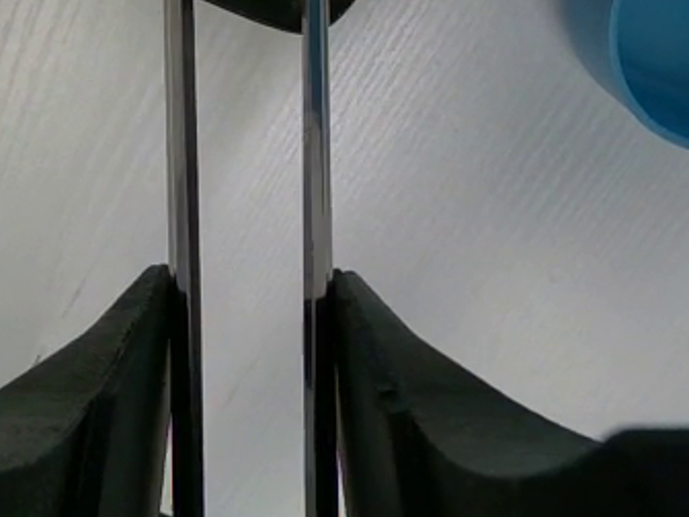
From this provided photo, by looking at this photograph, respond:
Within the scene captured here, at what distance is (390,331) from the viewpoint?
4.53 inches

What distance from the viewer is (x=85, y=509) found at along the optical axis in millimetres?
74

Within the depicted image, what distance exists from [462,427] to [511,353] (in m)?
0.223

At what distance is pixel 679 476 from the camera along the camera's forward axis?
3.9 cm

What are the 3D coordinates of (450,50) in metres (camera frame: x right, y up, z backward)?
(0.032, 0.063, -0.242)

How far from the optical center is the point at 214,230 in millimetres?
265

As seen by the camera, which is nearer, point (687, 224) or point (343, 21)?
point (343, 21)

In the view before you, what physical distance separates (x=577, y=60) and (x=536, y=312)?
0.296 ft

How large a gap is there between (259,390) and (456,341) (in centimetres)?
7.4

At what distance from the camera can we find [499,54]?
9.60 inches

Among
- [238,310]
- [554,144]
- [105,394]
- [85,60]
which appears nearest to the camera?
[105,394]

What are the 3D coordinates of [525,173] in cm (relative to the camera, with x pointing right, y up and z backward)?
(5.8, 2.8, -26.4)

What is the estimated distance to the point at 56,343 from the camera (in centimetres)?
28.1

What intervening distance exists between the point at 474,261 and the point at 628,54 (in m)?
0.082

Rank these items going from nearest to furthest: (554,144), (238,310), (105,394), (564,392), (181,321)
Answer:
(105,394) < (181,321) < (554,144) < (238,310) < (564,392)

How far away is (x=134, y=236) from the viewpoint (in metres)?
0.263

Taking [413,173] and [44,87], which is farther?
[413,173]

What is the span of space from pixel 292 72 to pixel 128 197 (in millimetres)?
68

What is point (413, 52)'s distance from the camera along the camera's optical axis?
24.1 cm

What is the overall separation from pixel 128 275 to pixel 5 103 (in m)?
0.071

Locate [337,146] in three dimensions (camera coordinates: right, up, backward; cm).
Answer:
(-0.2, 3.6, -25.4)

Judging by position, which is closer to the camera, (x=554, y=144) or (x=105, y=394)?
(x=105, y=394)

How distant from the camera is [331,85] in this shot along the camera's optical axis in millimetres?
244
